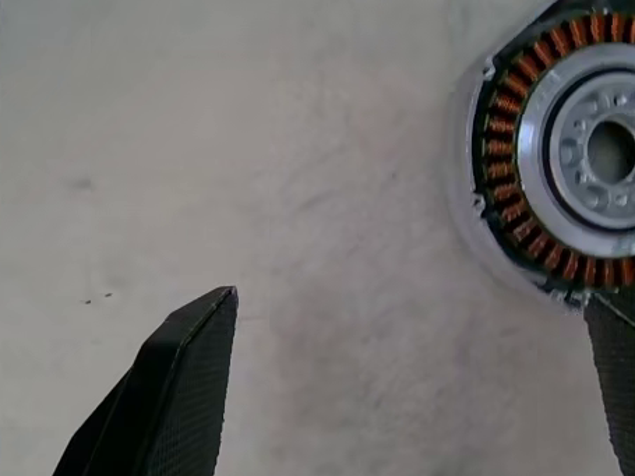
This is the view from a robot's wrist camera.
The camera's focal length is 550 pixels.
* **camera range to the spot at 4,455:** 16 cm.
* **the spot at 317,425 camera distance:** 17 cm.
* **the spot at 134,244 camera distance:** 16 cm.
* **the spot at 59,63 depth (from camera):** 16 cm.
